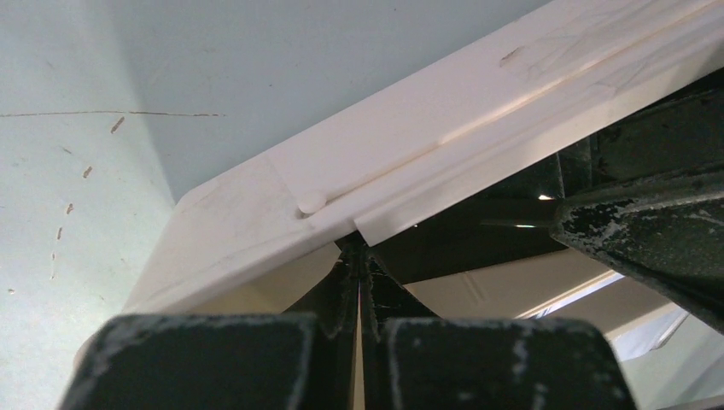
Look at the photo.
Comparing the spot at pixel (125,63) with the spot at pixel (126,219), the nearer to the camera is the spot at pixel (125,63).
In this image, the depth of the spot at pixel (332,37) is roughly 10.8 cm.
The segment joining the spot at pixel (567,259) and the spot at pixel (602,295) has a length of 1.8 cm.
The distance from the camera to the spot at pixel (35,145) is 10.5 cm.
The spot at pixel (567,259) is at a depth of 14.5 cm.
In camera coordinates, the spot at pixel (396,290) has a depth of 9.5 cm.
From the lens, the spot at pixel (602,295) is about 13.2 cm away.
The 3D distance between the spot at pixel (126,219) and the spot at pixel (396,290) comes to 9.6 cm.
